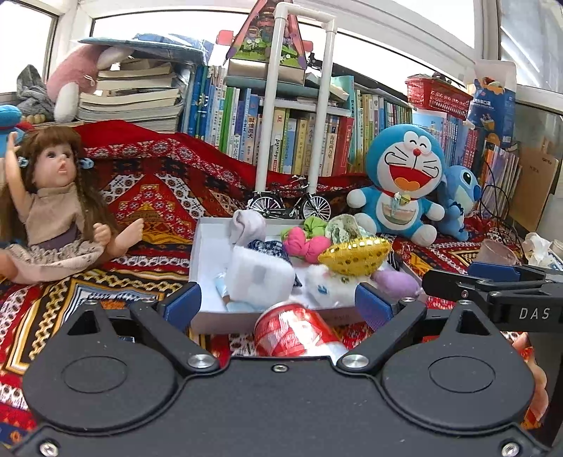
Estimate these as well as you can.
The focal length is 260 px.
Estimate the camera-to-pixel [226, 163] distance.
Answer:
About 484 mm.
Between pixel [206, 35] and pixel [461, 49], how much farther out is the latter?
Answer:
About 91 mm.
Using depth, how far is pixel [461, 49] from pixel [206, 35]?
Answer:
About 882 mm.
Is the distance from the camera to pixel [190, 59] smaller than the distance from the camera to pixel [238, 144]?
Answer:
Yes.
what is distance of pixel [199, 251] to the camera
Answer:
About 388 mm.
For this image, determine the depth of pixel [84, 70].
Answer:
About 319 mm.
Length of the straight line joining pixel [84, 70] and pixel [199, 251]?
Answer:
About 405 mm.
